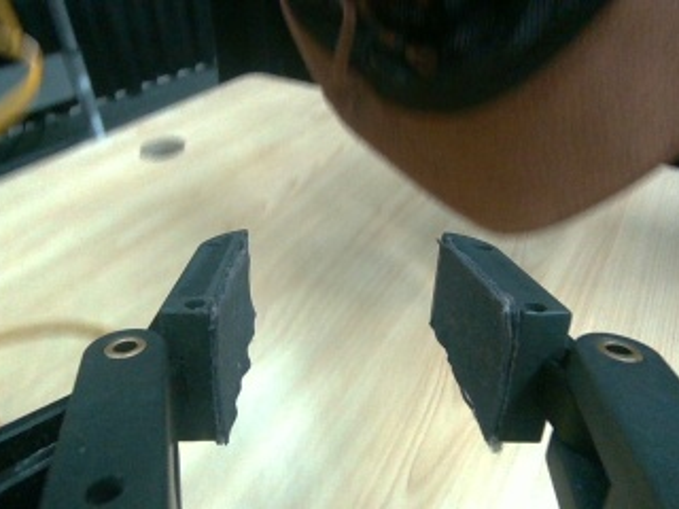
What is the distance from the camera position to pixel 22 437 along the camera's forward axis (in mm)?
61

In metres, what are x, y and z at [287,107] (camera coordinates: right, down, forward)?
(-0.069, -0.194, 0.601)

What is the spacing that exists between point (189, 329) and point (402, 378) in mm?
215

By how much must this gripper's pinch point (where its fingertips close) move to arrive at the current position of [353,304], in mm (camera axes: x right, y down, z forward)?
(9, 27, 204)

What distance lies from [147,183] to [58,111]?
1.953 meters

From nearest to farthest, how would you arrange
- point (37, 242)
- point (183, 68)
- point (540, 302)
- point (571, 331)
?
point (540, 302)
point (571, 331)
point (37, 242)
point (183, 68)

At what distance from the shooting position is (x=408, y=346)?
291 mm

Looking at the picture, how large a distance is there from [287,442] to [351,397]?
44 millimetres

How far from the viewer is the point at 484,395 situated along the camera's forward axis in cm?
8.6

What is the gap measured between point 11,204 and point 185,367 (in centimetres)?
44.1

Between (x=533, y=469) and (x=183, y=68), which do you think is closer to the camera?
(x=533, y=469)

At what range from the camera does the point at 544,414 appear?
8.0cm

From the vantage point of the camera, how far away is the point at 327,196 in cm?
42.8

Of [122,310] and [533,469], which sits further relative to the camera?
[122,310]

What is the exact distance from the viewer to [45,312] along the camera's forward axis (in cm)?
30.2

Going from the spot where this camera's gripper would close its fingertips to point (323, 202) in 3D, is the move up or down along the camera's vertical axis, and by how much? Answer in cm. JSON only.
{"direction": "up", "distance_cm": 5.5}

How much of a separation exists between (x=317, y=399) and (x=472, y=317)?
0.612ft

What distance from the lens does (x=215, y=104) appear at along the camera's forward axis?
60.8 centimetres

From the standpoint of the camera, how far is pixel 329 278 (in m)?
0.338

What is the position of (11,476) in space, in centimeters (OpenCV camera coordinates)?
(-4.4, 3.0, 5.7)

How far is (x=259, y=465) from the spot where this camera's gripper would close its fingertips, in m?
0.156

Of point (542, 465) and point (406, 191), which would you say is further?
point (406, 191)

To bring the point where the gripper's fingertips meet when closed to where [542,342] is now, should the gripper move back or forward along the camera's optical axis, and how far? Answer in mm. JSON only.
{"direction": "back", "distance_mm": 37}

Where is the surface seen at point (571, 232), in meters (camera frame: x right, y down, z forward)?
(0.188, -0.018, 0.390)

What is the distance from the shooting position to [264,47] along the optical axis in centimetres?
146.6

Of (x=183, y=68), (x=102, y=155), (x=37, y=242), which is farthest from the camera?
(x=183, y=68)

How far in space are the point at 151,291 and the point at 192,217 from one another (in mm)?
96
